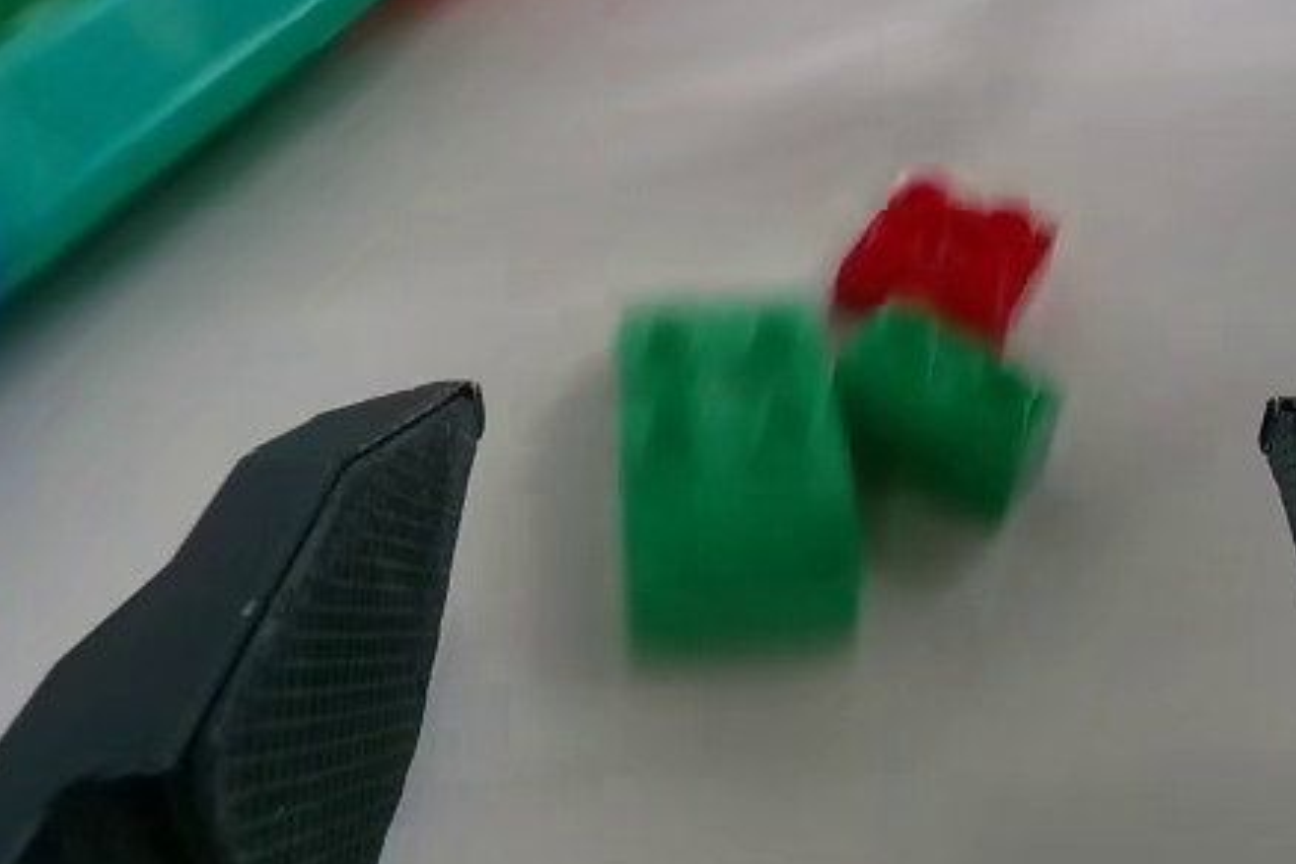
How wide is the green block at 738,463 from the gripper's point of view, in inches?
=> 1.2
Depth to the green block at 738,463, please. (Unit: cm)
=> 15.9
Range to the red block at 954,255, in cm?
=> 19.8
